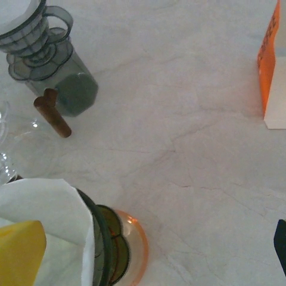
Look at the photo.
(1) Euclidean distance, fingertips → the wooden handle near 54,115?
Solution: 27.3 centimeters.
